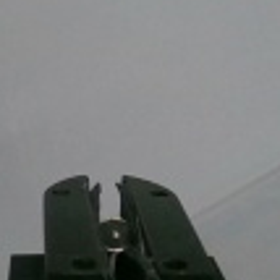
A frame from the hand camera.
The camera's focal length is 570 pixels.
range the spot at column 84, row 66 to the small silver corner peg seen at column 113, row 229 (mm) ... 93
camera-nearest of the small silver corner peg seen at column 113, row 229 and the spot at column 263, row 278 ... small silver corner peg seen at column 113, row 229
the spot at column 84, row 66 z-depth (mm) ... 180
